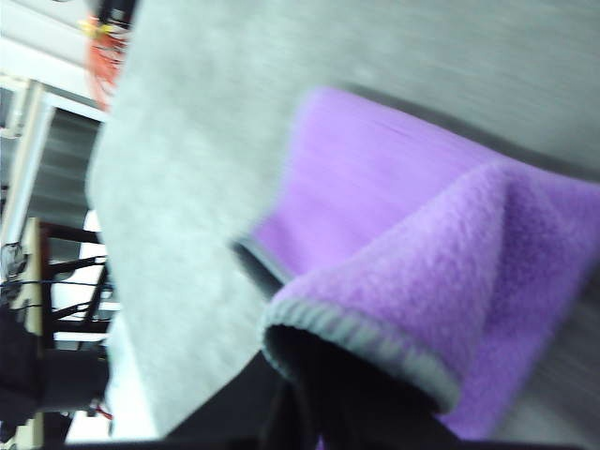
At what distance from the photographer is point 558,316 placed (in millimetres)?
127

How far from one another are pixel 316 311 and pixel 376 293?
1.2cm

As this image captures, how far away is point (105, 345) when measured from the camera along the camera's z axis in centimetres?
48.0

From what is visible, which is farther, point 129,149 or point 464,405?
point 129,149

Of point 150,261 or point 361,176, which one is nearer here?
point 361,176

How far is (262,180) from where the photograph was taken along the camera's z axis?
0.933 feet

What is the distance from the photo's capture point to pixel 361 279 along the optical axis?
3.26 inches

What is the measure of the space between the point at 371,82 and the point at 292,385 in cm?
17.2

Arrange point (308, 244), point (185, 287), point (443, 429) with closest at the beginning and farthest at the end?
point (443, 429)
point (308, 244)
point (185, 287)

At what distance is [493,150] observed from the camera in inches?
6.16

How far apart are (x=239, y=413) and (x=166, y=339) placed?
304mm

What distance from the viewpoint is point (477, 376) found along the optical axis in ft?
0.43

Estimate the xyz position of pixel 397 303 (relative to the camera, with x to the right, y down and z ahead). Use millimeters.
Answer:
(17, 15, 79)

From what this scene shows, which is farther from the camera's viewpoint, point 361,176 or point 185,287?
point 185,287

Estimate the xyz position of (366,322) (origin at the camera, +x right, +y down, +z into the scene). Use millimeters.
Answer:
(10, 17, 74)

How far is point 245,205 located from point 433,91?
15.4cm

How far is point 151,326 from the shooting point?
384mm

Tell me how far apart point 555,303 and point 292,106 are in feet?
0.64

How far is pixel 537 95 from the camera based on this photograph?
0.486ft

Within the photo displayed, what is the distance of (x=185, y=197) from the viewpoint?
1.258 ft

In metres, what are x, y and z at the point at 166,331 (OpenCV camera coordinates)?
(-0.118, 0.090, 0.355)

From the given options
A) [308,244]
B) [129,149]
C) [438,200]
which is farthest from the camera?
[129,149]

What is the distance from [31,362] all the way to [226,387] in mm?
434
